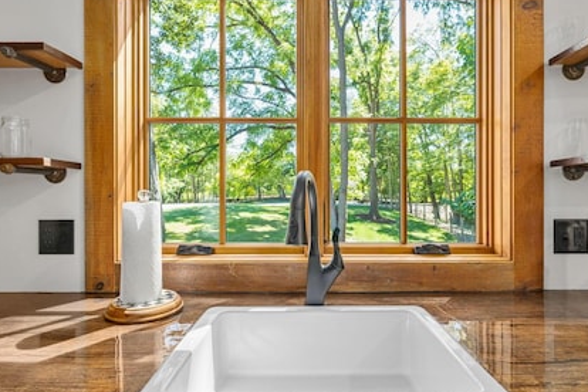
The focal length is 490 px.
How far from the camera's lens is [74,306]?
4.74 feet

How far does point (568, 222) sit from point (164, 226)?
4.44 feet

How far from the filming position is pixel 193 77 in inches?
69.0

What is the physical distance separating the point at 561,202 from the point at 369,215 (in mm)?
619

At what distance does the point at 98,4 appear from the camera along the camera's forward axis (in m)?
1.57

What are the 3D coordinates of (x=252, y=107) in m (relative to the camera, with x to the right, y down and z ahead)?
(-0.15, -0.31, 1.74)

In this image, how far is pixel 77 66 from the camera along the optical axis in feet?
5.06

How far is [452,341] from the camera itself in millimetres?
1058

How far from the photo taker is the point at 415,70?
1728 mm

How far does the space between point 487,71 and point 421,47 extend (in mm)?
248

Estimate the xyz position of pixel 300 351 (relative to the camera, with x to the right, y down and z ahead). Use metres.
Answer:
(0.02, 0.41, 1.31)

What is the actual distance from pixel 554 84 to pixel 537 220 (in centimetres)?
44

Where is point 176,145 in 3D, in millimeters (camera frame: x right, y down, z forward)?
(-414, -179, 1759)

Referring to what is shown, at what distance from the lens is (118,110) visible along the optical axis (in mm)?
1607

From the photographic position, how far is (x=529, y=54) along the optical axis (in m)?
1.54

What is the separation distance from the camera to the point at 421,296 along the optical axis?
1.52m

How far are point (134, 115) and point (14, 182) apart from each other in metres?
0.43

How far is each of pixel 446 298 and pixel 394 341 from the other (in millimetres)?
276
